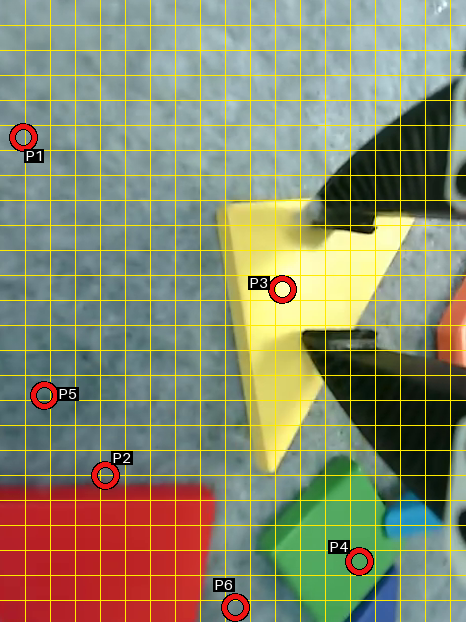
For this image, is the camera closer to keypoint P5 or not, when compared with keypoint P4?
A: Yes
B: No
A
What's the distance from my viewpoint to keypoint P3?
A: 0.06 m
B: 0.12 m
B
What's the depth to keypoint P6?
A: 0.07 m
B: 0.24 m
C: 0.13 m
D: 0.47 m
C
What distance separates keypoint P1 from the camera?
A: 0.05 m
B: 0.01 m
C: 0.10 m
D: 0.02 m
C
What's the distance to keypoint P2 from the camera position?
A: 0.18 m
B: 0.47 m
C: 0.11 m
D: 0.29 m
C
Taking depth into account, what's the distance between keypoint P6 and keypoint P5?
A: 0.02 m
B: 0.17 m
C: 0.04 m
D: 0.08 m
D
